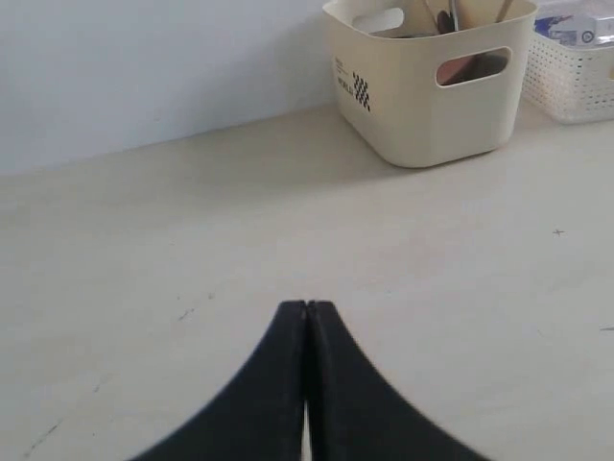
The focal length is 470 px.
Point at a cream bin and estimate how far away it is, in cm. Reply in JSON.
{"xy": [432, 114], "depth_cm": 47.2}
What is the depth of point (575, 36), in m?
0.587
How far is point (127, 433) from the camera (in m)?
0.303
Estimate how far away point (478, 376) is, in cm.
30.3
